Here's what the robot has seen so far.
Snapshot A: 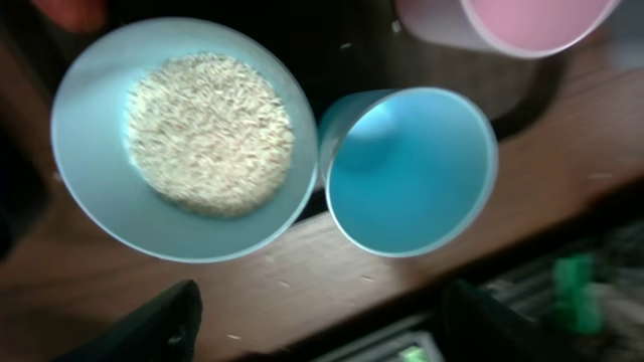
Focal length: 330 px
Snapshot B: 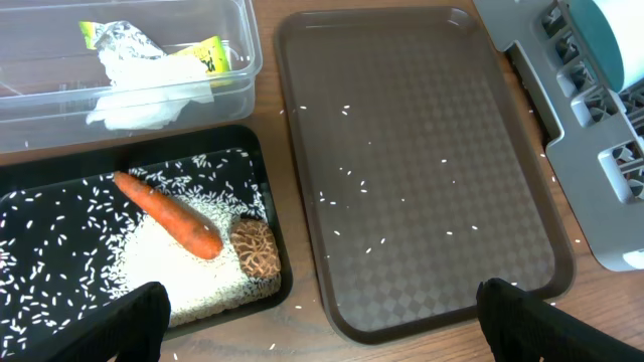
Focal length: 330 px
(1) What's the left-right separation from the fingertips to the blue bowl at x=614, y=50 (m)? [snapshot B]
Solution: right 0.284 meters
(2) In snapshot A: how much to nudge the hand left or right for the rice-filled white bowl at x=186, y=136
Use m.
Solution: left 0.077 meters
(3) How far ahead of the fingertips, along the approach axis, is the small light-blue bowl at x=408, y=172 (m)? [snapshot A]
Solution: 0.109 meters
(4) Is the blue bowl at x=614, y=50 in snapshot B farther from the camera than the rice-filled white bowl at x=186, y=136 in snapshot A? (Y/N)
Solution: Y
